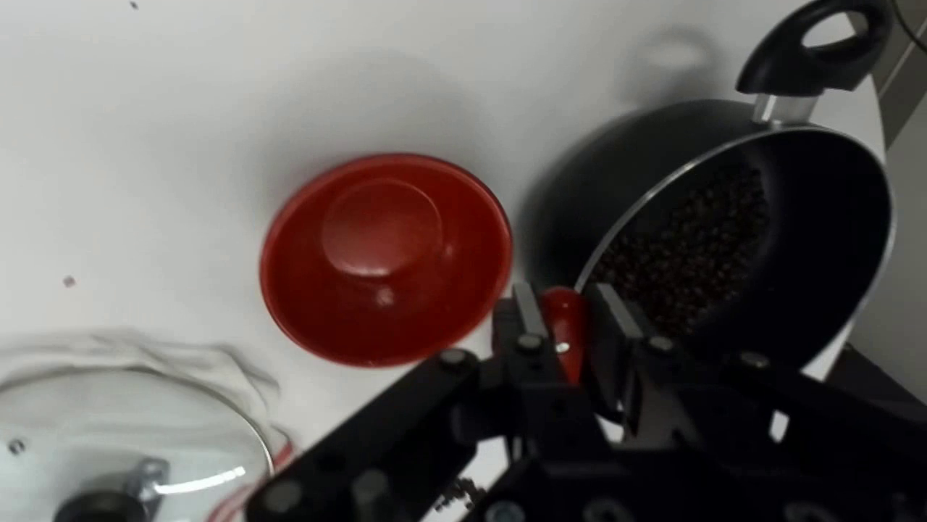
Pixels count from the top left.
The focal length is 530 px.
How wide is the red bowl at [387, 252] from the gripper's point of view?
Measured across, the red bowl at [387, 252] comes to 155 millimeters.

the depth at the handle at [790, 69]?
The camera is separated from the handle at [790, 69] by 277 millimeters.

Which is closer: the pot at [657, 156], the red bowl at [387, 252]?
Depth-wise, of the pot at [657, 156] and the red bowl at [387, 252], the nearer is the pot.

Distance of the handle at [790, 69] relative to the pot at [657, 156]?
From the pot at [657, 156] to the handle at [790, 69] it is 76 millimeters.

